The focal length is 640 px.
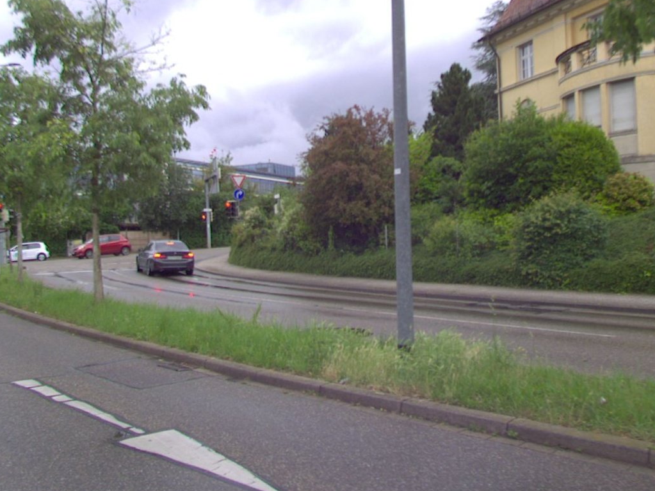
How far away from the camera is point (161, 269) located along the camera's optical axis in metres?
25.5

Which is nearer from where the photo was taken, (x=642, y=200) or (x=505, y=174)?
(x=642, y=200)

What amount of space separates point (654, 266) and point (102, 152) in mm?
12023

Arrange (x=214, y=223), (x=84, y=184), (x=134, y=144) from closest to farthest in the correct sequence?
(x=134, y=144) < (x=84, y=184) < (x=214, y=223)

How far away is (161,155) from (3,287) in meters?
10.3

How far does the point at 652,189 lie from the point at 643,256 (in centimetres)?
356

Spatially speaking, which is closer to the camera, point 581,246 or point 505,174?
point 581,246

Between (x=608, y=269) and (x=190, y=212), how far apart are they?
152 feet

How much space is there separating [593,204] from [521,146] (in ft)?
11.9

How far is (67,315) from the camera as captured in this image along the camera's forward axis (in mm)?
11416

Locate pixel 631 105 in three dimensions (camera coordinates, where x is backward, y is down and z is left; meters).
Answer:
(-22.03, -4.74, -10.63)

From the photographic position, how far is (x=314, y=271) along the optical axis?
78.1 ft

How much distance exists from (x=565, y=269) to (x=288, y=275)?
11.2 m

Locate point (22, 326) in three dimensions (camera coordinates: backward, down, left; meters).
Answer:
(-11.60, 1.41, 5.49)

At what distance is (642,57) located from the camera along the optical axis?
4896mm

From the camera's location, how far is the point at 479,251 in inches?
752

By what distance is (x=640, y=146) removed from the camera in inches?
855

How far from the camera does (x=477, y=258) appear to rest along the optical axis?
1873 cm

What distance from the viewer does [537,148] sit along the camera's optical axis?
1910cm

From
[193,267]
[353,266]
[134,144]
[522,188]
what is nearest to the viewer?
[134,144]

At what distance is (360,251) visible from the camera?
2369 cm

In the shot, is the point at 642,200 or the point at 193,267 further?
the point at 193,267

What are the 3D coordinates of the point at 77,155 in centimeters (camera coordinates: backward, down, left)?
(-1308, -180, 510)
